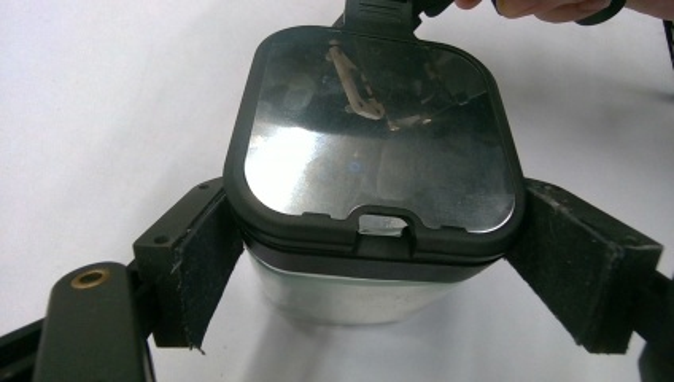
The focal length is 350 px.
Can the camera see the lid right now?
yes
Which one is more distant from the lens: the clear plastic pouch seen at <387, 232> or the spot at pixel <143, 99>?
clear plastic pouch not visible
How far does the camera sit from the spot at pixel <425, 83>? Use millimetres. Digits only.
90
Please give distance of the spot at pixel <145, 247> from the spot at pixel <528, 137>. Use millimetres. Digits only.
221
